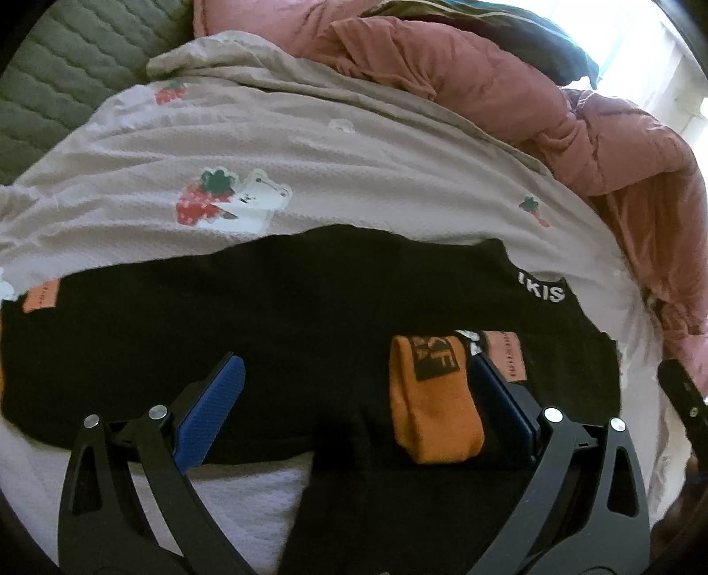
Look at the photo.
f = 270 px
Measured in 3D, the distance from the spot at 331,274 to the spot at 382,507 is 147mm.
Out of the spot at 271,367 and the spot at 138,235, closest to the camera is the spot at 271,367.
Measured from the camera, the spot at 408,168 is 289mm away.
